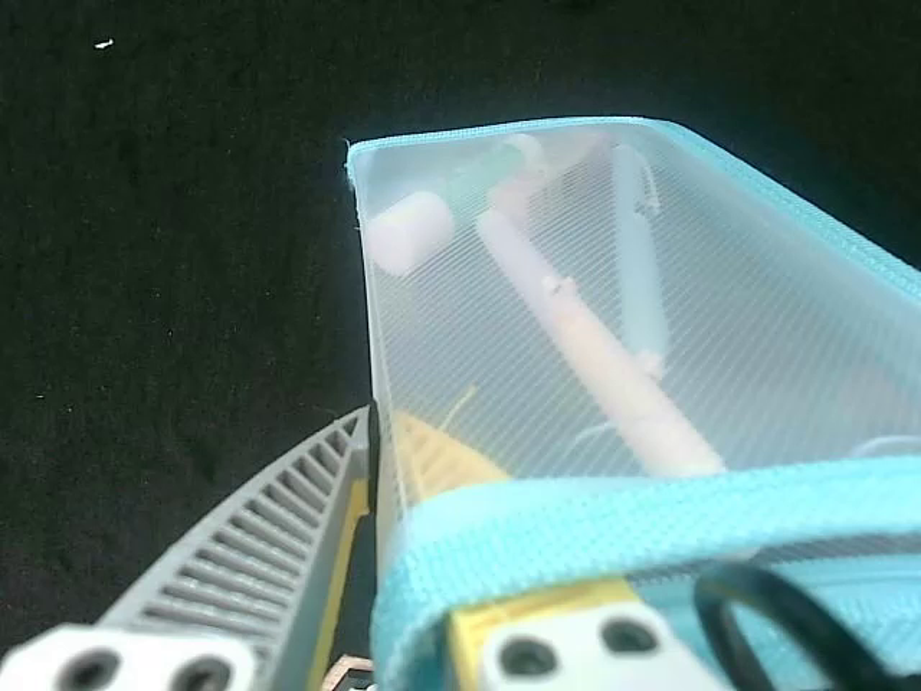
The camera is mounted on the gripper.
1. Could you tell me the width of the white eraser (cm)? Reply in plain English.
The white eraser: about 3.7cm.
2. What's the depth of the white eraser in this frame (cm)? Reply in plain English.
Depth: 25.8cm.
